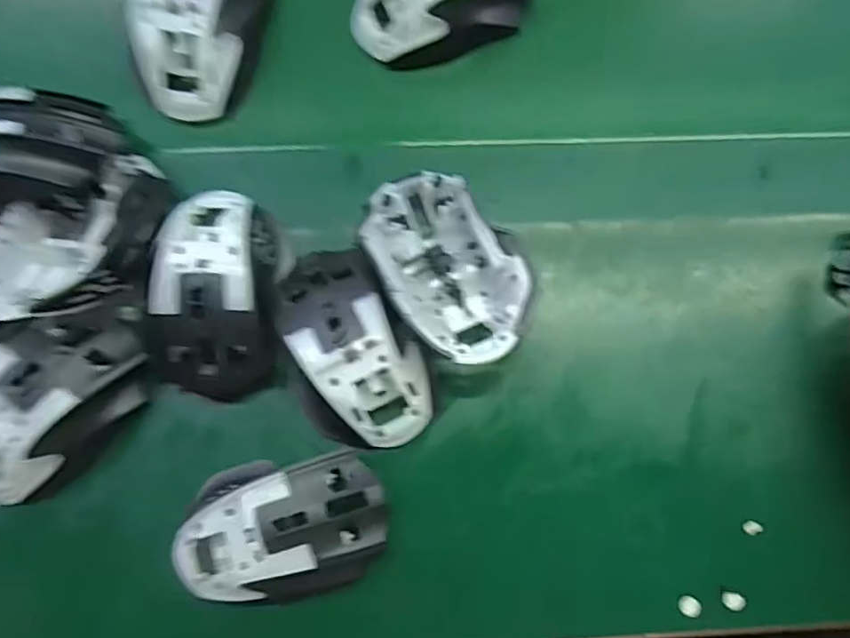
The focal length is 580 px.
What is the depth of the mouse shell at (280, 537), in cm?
31.7
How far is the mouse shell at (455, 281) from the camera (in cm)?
33.3
